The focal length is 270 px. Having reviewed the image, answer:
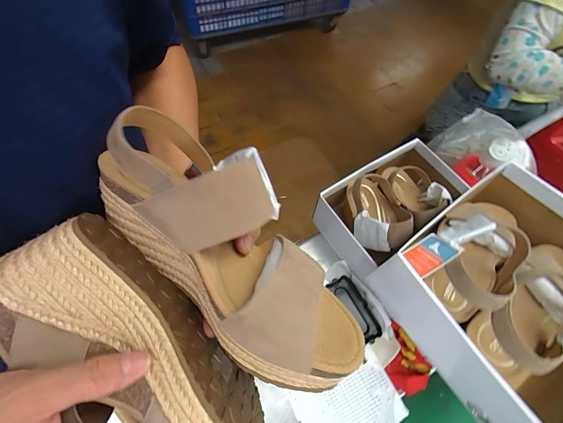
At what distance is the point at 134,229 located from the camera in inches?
7.98

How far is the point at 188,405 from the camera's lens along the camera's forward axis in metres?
0.164

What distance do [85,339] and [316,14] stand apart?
8.198 feet

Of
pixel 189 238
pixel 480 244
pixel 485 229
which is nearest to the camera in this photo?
pixel 189 238

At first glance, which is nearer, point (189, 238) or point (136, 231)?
point (189, 238)

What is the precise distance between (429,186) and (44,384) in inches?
20.65

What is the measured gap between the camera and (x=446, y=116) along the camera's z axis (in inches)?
35.39

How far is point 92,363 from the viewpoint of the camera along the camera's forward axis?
156mm

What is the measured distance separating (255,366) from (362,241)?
1.033 ft

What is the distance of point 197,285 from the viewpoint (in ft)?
0.667

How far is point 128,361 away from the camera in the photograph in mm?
168

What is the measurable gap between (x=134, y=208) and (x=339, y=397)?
0.420 metres

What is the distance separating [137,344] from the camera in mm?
182

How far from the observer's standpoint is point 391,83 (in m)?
1.901

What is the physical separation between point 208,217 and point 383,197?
0.395 metres

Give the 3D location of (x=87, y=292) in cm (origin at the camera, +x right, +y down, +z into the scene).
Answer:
(-12.9, 5.4, 18.0)

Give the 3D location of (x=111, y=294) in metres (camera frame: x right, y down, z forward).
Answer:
(-0.114, 0.056, 0.182)

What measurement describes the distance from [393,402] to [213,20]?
7.062 ft

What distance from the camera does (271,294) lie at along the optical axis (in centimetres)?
16.5

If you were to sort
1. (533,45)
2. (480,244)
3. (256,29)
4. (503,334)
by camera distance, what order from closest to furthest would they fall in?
(503,334)
(480,244)
(533,45)
(256,29)

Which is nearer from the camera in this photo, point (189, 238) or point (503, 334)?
point (189, 238)

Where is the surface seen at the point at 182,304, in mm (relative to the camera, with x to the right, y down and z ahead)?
(-76, 71, 208)
